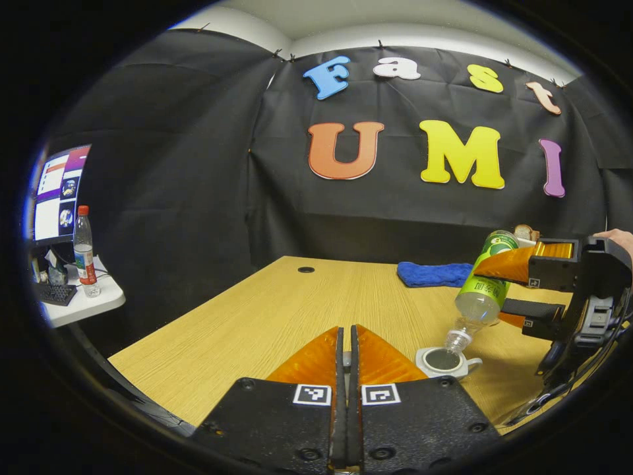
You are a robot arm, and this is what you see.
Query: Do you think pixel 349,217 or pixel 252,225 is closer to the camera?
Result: pixel 349,217
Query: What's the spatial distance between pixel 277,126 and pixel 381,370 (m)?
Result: 1.004 m
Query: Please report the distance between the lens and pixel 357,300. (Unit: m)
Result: 0.439 m
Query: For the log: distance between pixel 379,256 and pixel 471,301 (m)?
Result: 0.595 m
